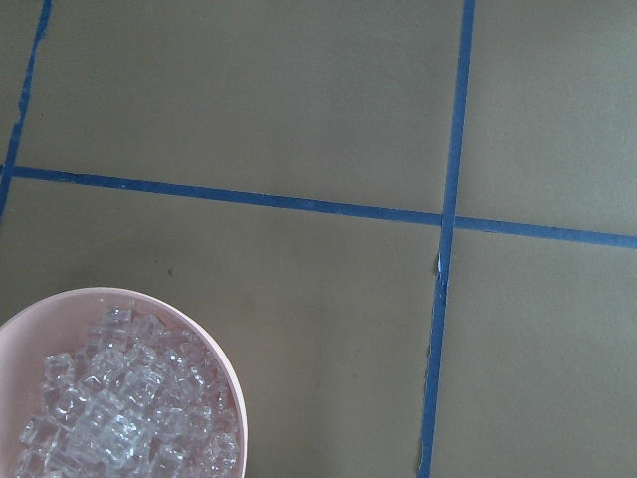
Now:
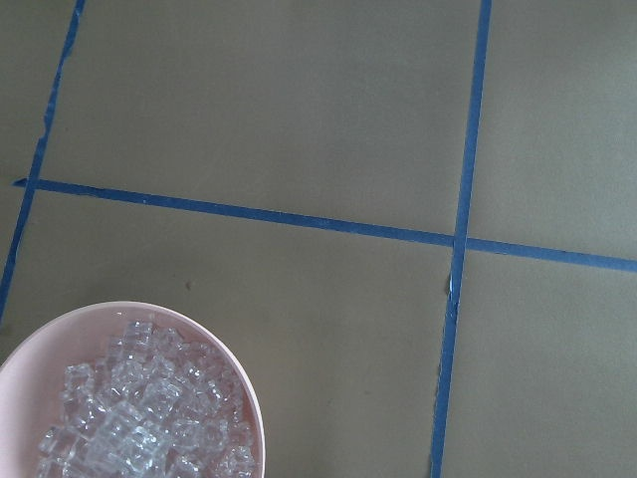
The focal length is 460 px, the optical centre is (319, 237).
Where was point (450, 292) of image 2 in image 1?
[438, 272]
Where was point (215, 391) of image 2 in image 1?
[198, 378]
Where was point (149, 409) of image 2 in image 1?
[131, 398]
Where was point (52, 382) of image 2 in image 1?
[31, 373]
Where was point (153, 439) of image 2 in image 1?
[134, 428]
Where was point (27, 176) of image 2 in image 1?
[3, 164]
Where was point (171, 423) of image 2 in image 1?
[153, 411]
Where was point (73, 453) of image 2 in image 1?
[55, 444]
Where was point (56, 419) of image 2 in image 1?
[36, 410]
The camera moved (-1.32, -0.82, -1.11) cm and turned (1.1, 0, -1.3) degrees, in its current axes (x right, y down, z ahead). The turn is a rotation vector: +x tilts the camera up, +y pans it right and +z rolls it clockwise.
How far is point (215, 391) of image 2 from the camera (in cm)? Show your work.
Match in image 1: (198, 378)
Lens distortion: small
Corrected for the turn = (198, 378) rotated by (-1.1, 0, 1.3) degrees = (194, 385)
Parallax in x = 194 − 215 = -21 px
Pixels from centre = 194 − 319 = -125 px
Depth = (focal length × move right − pixels from centre × move ahead) / parallax = (460 × (-1.32) − (-125) × (-1.11)) / (-21) = (-607.2 − 138.75) / (-21) = -745.95 / (-21) = 35.5 cm
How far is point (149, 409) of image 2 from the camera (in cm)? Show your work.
Match in image 1: (131, 398)
Lens distortion: small
Corrected for the turn = (131, 398) rotated by (-1.1, 0, 1.3) degrees = (126, 404)
Parallax in x = 126 − 149 = -23 px
Pixels from centre = 126 − 319 = -193 px
Depth = (focal length × move right − pixels from centre × move ahead) / parallax = (460 × (-1.32) − (-193) × (-1.11)) / (-23) = (-607.2 − 214.23) / (-23) = -821.43 / (-23) = 35.7 cm
